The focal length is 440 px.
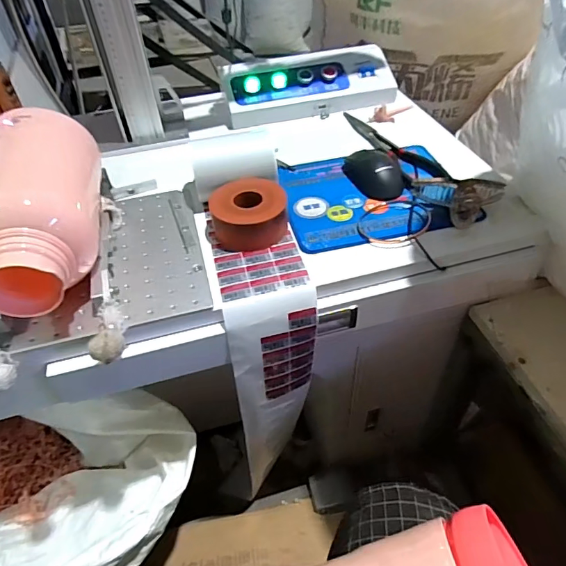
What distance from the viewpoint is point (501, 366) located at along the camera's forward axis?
588 mm

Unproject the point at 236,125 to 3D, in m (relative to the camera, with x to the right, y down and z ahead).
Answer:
(-0.082, -0.280, 0.779)

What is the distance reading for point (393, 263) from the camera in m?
0.53

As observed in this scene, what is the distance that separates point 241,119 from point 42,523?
0.74m

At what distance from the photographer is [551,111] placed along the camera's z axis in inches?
16.40

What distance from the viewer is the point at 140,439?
757mm

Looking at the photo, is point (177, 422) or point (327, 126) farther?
point (327, 126)

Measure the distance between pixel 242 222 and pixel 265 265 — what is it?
6.0cm

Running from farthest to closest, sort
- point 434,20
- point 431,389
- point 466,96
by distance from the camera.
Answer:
point 466,96, point 434,20, point 431,389

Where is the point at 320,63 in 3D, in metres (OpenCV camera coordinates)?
(0.071, -0.409, 0.817)

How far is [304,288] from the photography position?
1.662 ft

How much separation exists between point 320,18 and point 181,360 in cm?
99.5

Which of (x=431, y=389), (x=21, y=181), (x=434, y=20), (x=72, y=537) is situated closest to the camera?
(x=21, y=181)

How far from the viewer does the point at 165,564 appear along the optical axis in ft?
2.58

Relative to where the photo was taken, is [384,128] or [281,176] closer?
[281,176]

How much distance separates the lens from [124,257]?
0.55 metres

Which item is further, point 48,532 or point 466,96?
point 466,96

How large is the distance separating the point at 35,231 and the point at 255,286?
232mm

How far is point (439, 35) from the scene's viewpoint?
0.95 metres

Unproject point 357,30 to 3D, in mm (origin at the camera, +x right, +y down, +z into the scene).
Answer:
(170, -573, 994)

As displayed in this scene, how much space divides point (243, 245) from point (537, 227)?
0.37m

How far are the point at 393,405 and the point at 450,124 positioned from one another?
2.430 ft

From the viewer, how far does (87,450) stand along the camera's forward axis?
2.618 ft
